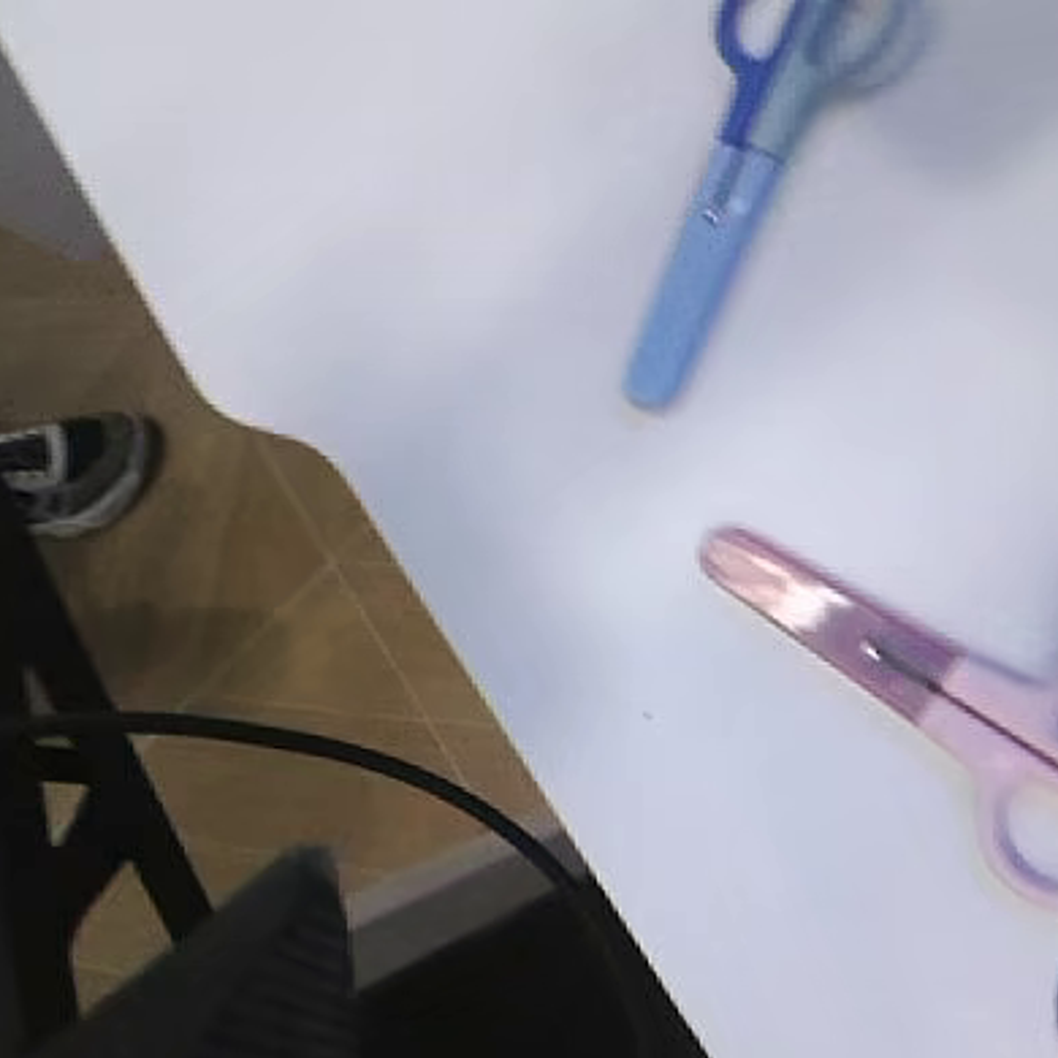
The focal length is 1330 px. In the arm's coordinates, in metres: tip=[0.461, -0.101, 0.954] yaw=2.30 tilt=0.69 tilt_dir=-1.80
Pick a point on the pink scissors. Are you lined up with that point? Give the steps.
Pink scissors: at (980, 712)
Going straight down, the gripper lands at: (1035, 810)
Gap right in the image ≈ -0.010 m
Gap up in the image ≈ 0.021 m
Image right, in the arm's axes = (cos(yaw), sin(yaw)) = (cos(2.30), sin(2.30)) = (-0.666, 0.746)
Image up, in the arm's axes = (-sin(yaw), cos(yaw)) = (-0.746, -0.666)
Move = gap right * image right + gap up * image up = -0.010 * (-0.666, 0.746) + 0.021 * (-0.746, -0.666) = (-0.009, -0.021) m
New position = tip + move = (0.461, -0.101) + (-0.009, -0.021) = (0.452, -0.122) m
Length of the move = sqrt((-0.009)^2 + (-0.021)^2) = 0.023 m
Lined up (within 0.02 m)? 0.023 >= 0.02, so no
